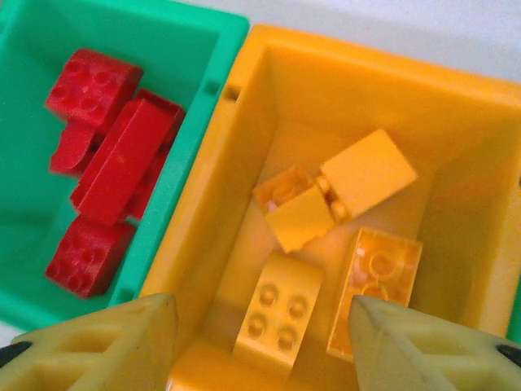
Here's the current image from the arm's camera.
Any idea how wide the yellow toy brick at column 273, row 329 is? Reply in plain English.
Just about 3.1 centimetres.

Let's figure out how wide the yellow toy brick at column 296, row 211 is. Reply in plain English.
About 3.1 centimetres.

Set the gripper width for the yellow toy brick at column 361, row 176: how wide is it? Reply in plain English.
It's about 3.9 centimetres across.

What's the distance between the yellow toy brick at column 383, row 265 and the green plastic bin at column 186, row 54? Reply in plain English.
That's roughly 14.6 centimetres.

